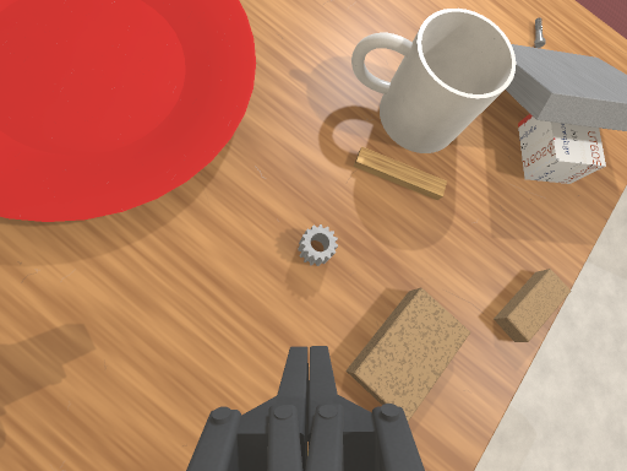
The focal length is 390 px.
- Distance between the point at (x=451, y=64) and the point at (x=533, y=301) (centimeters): 19.7 centimetres
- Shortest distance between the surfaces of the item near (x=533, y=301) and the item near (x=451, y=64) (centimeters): 12.6 centimetres
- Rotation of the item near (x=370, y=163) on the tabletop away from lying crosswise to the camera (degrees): 19°
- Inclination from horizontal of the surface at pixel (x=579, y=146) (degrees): 0°
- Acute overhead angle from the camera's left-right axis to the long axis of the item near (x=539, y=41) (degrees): 84°
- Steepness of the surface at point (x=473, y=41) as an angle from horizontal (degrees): 90°
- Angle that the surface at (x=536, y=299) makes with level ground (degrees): 0°
